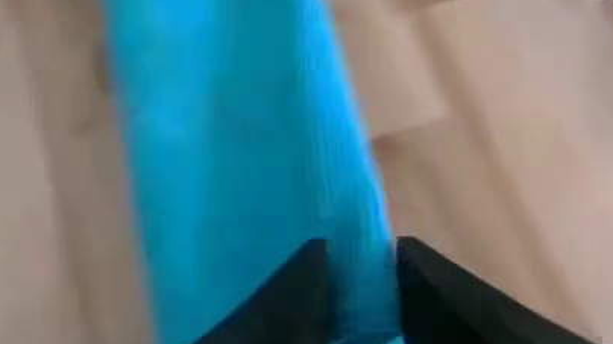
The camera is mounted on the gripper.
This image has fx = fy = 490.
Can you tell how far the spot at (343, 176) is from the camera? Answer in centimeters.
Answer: 11.8 centimeters
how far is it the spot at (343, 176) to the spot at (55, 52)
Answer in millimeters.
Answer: 131 millimeters
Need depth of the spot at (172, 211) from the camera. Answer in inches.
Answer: 5.6 inches
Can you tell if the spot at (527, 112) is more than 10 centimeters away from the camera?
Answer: Yes
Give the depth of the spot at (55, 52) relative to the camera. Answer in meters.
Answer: 0.184 meters
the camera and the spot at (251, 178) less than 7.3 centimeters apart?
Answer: No
